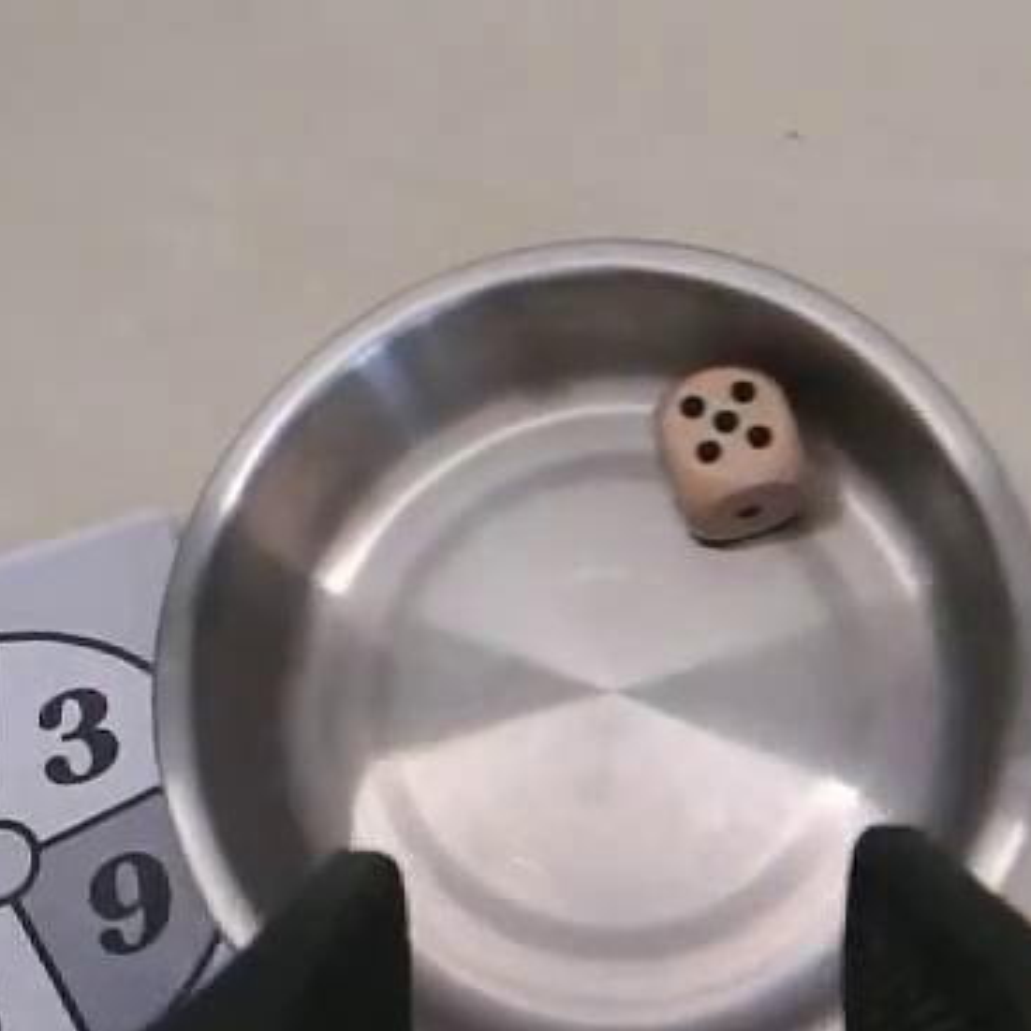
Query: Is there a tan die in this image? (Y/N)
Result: Y
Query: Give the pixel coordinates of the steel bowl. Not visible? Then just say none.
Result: (x=279, y=537)
